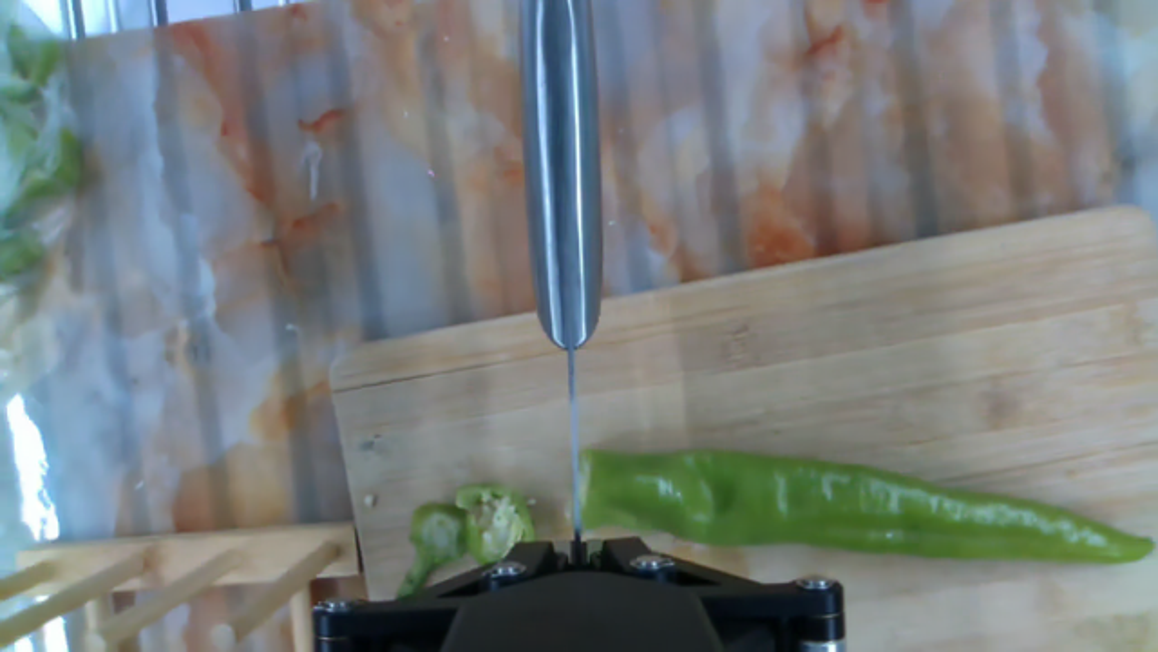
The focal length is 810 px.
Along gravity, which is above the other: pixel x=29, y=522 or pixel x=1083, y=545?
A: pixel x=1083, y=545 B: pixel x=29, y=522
A
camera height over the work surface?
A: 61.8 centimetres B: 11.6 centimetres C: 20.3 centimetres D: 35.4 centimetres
D
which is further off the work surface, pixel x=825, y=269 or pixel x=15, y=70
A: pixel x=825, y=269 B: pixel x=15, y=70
B
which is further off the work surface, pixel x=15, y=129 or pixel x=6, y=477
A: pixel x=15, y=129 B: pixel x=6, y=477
A
